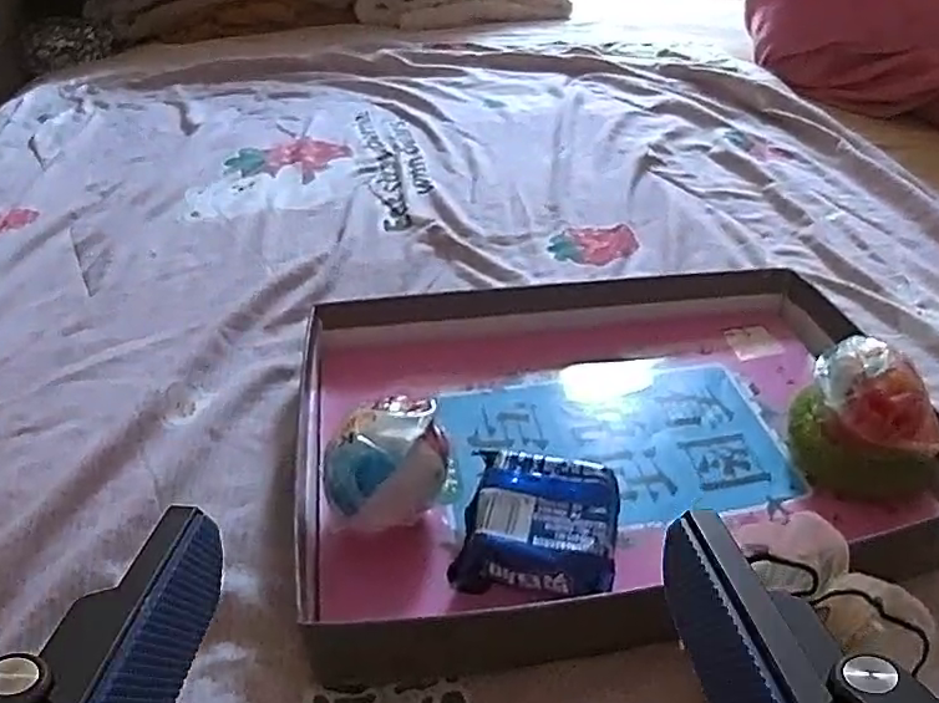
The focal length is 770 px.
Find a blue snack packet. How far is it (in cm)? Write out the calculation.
Location: (538, 524)
Edge pixels: (464, 520), (618, 531)
Size in pixels = sqrt((618 - 464)**2 + (531 - 520)**2) = 154 px
Actual size ~ 6.0 cm
Depth = focal length * actual size / size in pixels = 770 * 6.0 / 154 = 30.0 cm
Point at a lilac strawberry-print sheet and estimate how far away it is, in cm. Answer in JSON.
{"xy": [90, 337], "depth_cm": 44.2}
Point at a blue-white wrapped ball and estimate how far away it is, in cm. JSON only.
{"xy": [385, 468], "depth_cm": 29.1}
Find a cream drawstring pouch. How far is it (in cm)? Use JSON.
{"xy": [849, 592], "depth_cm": 21.5}
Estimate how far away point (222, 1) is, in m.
1.215
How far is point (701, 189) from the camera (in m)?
0.629
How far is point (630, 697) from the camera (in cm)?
24.4
